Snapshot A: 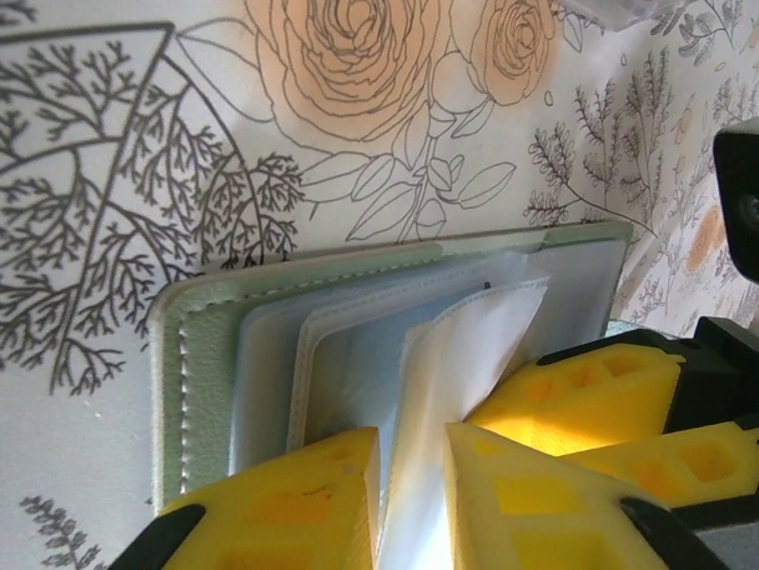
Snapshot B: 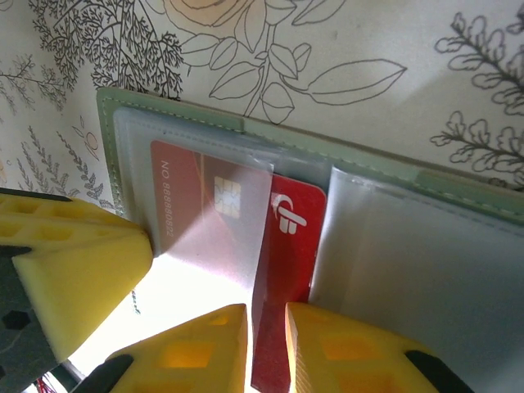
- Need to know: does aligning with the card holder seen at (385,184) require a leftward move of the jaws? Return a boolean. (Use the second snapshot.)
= false
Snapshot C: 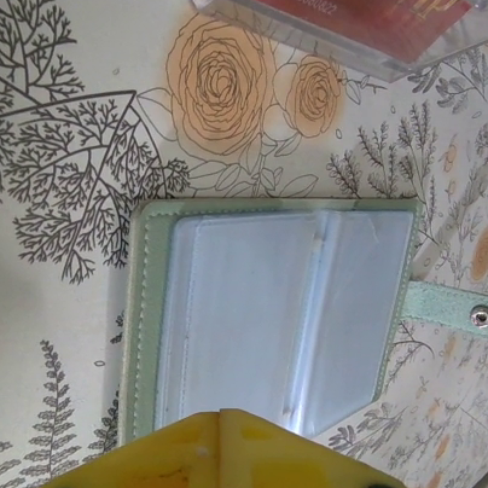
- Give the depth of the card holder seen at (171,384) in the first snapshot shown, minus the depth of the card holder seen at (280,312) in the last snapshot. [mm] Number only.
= -91
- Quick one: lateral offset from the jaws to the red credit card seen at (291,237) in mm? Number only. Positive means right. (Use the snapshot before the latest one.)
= 6
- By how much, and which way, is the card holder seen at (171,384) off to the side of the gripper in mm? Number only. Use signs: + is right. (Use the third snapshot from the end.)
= -36
